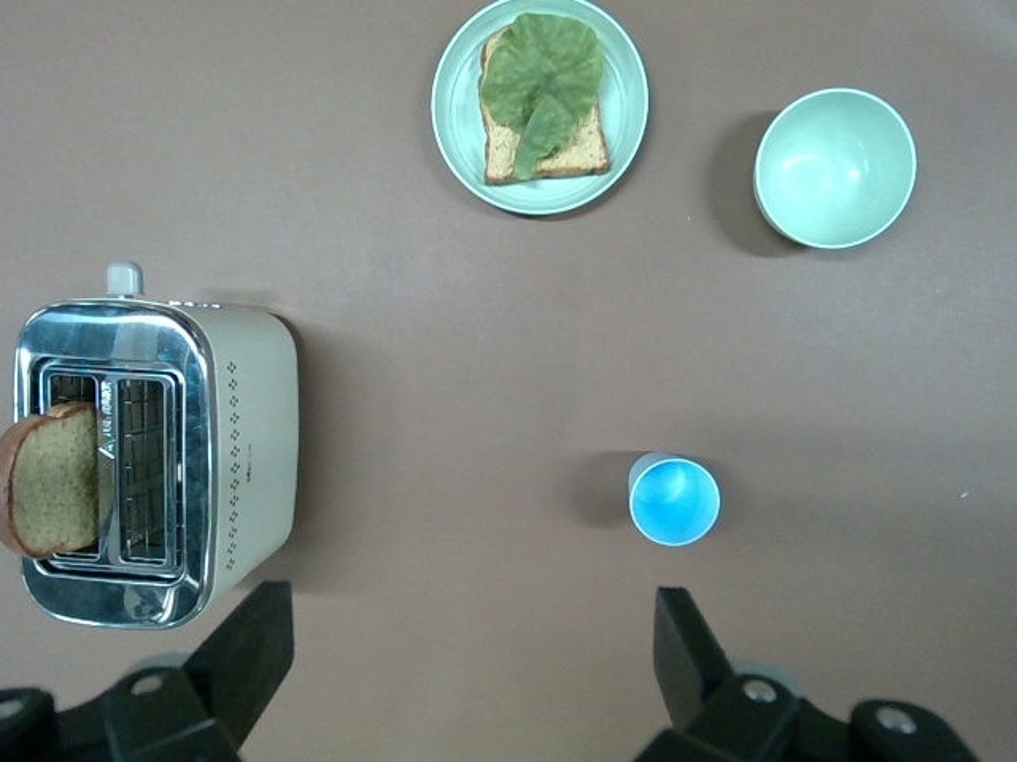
More than 17cm wide: is that true of the pale-green bowl at (x=835, y=159)? (Y/N)
Answer: N
Measure the straight-line distance from the pale-green bowl at (x=835, y=159) to the blue cup at (x=672, y=492). Measure in centimeters. No need to be exact. Reply in plain English.
Answer: A string stretched from the pale-green bowl at (x=835, y=159) to the blue cup at (x=672, y=492) would measure 34cm.
